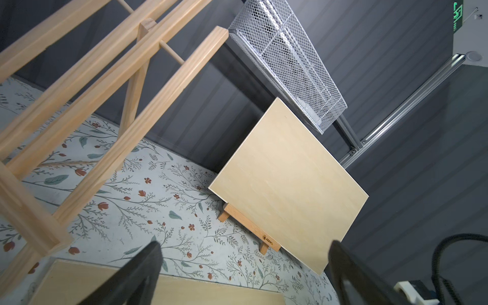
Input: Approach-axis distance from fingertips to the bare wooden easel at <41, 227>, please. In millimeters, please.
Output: Estimated 48mm.
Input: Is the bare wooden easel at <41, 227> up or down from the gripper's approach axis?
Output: You'd move down.
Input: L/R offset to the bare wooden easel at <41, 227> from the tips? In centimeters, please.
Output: Probably 18.5cm left.
